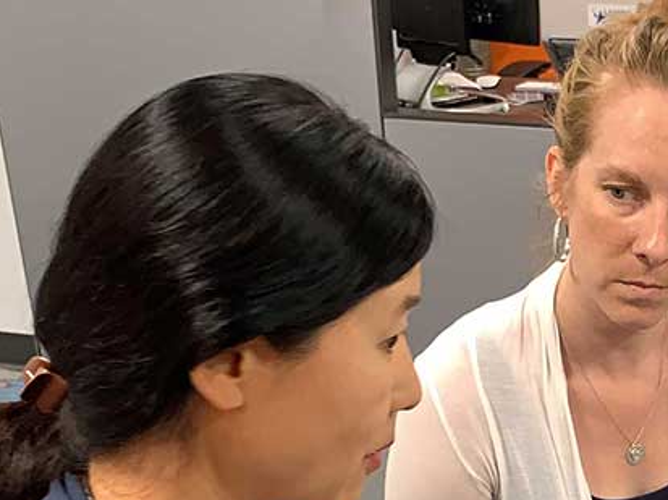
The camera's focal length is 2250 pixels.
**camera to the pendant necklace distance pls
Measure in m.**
2.01

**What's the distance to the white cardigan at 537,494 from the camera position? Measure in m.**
1.94

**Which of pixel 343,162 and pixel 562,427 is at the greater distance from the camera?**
pixel 562,427

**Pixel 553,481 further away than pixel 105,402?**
yep

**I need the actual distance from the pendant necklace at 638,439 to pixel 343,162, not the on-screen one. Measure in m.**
0.69

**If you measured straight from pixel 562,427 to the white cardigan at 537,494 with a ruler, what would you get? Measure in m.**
0.06

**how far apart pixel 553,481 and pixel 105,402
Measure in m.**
0.63

